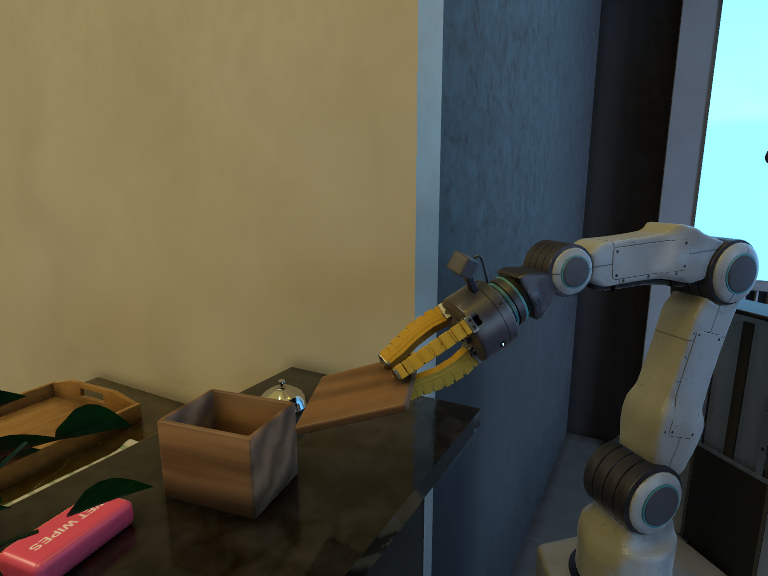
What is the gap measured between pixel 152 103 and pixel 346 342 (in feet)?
2.25

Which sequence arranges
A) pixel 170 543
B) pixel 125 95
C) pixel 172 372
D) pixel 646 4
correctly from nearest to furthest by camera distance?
1. pixel 170 543
2. pixel 125 95
3. pixel 172 372
4. pixel 646 4

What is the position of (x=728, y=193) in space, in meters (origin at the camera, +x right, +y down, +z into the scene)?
(1.535, -0.421, 2.201)

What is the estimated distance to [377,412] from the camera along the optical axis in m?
0.52

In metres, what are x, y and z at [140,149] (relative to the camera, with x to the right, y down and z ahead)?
(-0.557, -0.317, 1.130)

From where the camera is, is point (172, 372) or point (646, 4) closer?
point (172, 372)

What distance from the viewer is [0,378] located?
169.1cm

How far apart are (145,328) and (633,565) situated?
1135 mm

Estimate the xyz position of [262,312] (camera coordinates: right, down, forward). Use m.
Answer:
(-0.255, 0.051, 1.037)

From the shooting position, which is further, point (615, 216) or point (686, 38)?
point (615, 216)

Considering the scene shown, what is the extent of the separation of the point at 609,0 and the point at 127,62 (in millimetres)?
2312

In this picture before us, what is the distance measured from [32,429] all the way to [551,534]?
6.249ft

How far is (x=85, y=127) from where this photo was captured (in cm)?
121.4

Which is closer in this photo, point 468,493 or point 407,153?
point 407,153

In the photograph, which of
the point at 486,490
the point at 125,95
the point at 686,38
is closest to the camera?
the point at 125,95

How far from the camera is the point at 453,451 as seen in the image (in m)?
0.73

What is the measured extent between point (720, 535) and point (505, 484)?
878mm

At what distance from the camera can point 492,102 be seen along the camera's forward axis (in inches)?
44.02

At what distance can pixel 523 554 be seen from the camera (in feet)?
6.39

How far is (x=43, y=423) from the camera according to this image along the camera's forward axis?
3.614ft

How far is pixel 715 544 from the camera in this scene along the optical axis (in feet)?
2.63

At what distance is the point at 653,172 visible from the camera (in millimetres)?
2455

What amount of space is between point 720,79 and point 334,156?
2.10m
